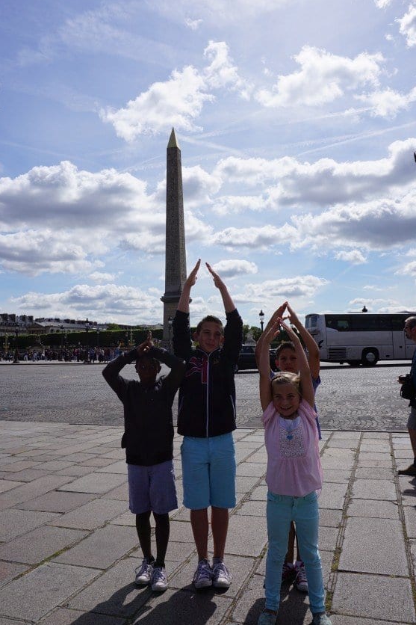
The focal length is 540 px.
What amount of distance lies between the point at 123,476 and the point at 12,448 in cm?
261

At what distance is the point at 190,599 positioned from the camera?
10.2 feet

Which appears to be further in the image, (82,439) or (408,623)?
(82,439)

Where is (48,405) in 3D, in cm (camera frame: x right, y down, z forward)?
(-395, 230, 1340)

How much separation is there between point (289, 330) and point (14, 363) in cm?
4819

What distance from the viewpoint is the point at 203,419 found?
3292mm

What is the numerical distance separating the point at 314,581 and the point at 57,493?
3.33 metres

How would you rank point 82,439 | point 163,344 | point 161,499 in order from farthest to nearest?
point 163,344 > point 82,439 > point 161,499

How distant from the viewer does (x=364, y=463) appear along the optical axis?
21.1 ft

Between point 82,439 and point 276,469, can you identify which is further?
point 82,439

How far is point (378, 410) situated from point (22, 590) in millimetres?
9047

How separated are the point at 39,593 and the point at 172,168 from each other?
3969cm

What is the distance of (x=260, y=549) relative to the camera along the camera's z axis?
12.7 ft

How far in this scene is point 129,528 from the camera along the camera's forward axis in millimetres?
4337

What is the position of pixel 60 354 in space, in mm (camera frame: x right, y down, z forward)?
(-17020, 4848, 62078)

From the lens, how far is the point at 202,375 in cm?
336

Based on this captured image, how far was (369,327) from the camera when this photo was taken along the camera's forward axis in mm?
28555

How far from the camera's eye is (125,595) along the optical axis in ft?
10.4

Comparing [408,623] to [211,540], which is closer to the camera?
[408,623]

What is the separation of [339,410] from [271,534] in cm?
869

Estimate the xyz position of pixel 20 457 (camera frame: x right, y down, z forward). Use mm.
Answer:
(-2472, 1912, 7166)

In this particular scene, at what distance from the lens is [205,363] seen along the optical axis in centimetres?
338

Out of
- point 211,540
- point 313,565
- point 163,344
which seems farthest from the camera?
point 163,344
